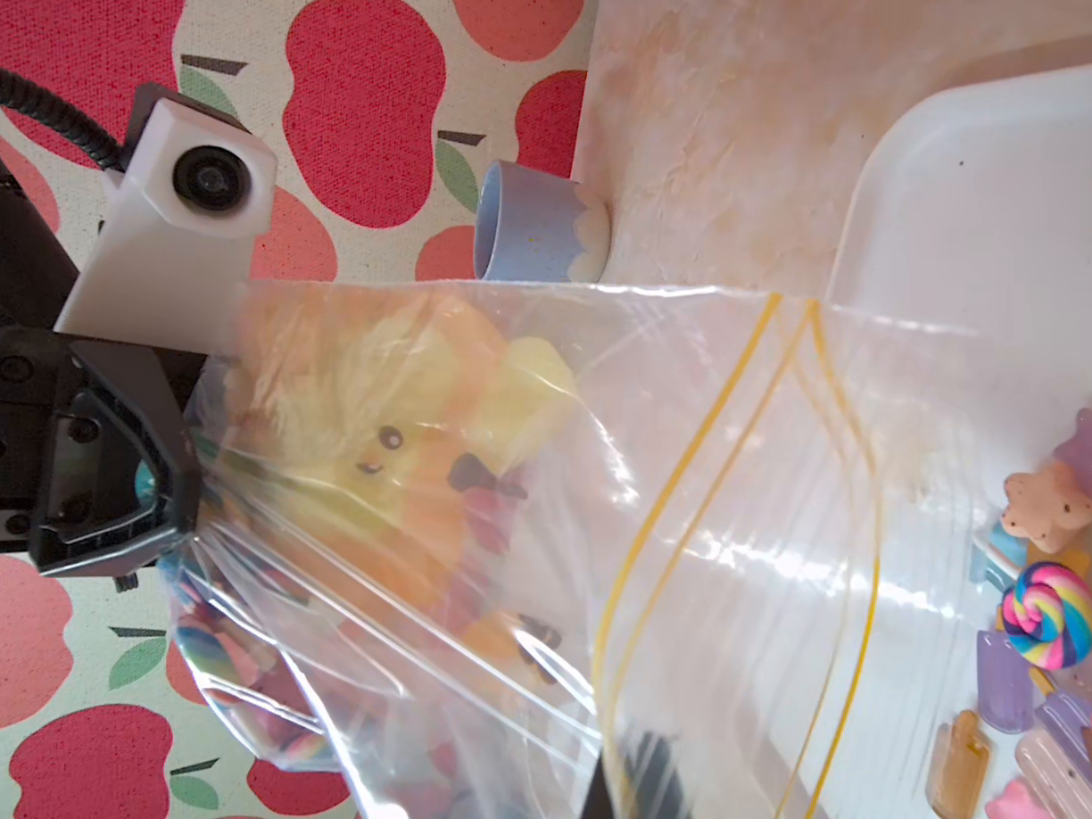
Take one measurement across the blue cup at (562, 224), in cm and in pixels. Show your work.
Physical size ≈ 11.2 cm
Endpoints: (477, 220), (609, 227)
Size in pixels = √((609 − 477)² + (227 − 220)²) = 132 px
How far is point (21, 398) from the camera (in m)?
0.145
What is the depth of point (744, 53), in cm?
33.8
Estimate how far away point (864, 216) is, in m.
0.246
